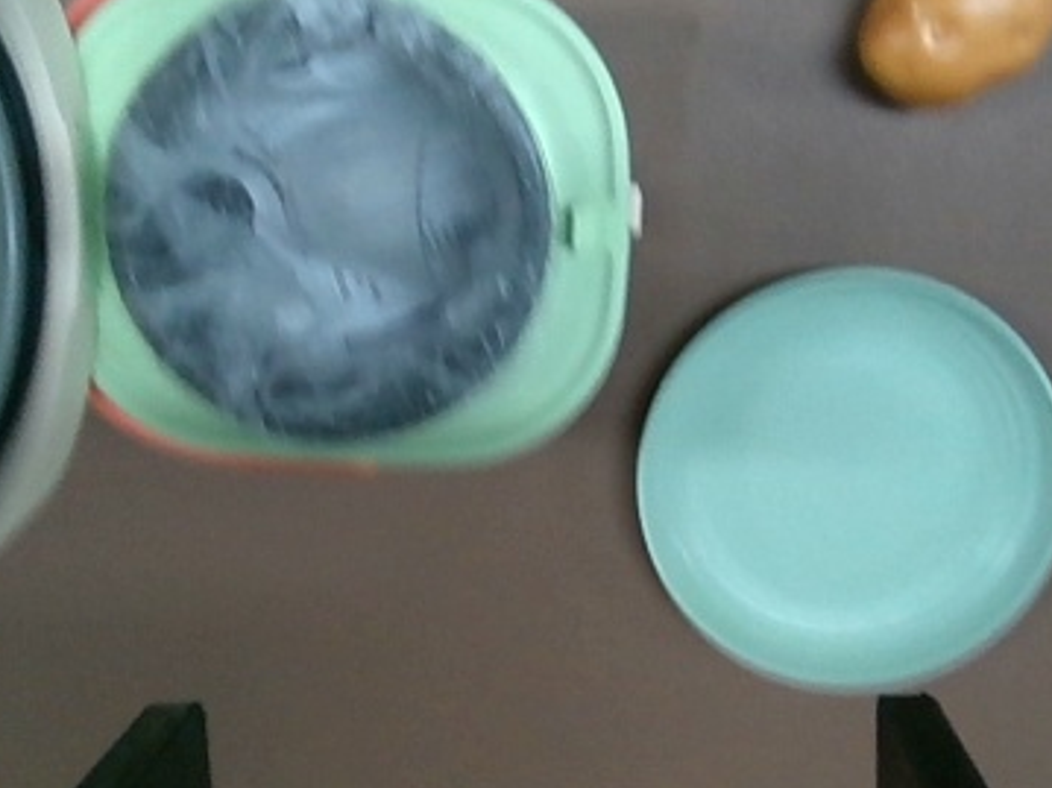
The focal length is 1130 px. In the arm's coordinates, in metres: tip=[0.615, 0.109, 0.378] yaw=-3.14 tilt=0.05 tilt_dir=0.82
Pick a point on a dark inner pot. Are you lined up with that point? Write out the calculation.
Dark inner pot: pixel (326, 215)
Where the gripper would land: (635, 279)
Offset right in the image ~ -0.086 m
Offset up in the image ~ 0.049 m
Image right, in the arm's axes = (cos(yaw), sin(yaw)) = (cos(-3.14), sin(-3.14)) = (-1.000, -0.002)
Image up, in the arm's axes = (-sin(yaw), cos(yaw)) = (0.002, -1.000)
Move = offset right * image right + offset up * image up = -0.086 * (-1.000, -0.002) + 0.049 * (0.002, -1.000) = (0.086, -0.049) m
Target = tip + move = (0.615, 0.109) + (0.086, -0.049) = (0.701, 0.060) m
Distance to move = sqrt(0.086**2 + (-0.049)**2) = 0.099 m
Lined up (within 0.02 m)? 0.099 >= 0.02, so no
